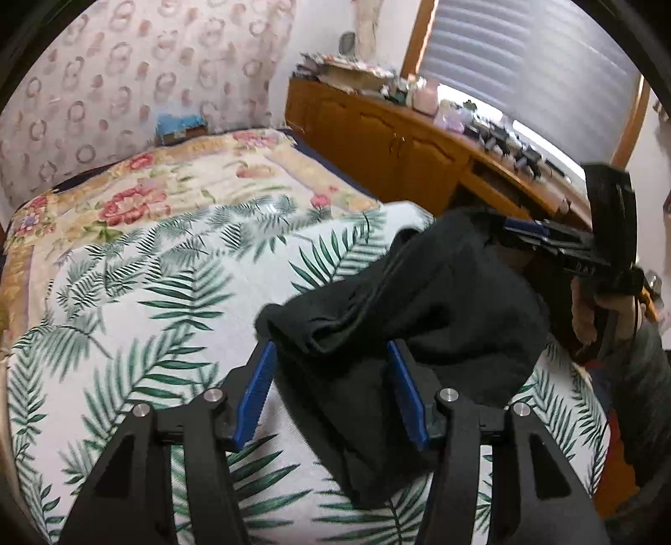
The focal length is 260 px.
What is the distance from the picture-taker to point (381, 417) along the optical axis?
0.367ft

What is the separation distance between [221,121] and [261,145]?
2.633 ft

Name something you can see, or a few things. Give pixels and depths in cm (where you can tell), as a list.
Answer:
- palm-leaf sheet (147, 294): 16.8 cm
- black garment (420, 302)

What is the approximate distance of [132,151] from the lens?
45.10 inches

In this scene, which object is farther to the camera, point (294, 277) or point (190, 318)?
point (294, 277)

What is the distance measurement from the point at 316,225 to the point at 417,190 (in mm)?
1131

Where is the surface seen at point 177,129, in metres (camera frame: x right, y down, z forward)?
(-0.965, -0.925, 1.180)

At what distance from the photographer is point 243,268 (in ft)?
0.677

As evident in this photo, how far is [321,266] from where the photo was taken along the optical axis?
226 mm

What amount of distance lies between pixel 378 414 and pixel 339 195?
787mm

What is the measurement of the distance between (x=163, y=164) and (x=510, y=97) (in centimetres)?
178.3

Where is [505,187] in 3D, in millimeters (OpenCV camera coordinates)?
(776, -413, 924)

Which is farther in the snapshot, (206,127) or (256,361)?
(206,127)

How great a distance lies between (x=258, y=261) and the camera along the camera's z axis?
0.215 m

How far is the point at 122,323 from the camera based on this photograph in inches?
5.79

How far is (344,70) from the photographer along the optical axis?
1190mm

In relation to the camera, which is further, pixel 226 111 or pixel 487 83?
pixel 226 111

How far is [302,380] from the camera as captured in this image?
0.463ft
